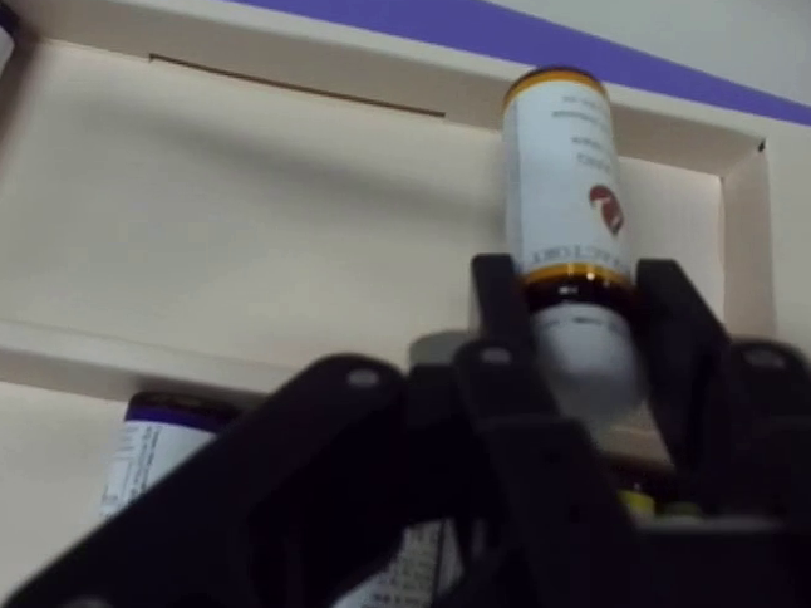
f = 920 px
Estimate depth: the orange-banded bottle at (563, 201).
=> Approximately 17.4 cm
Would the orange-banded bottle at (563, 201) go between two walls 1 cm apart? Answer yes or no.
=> No
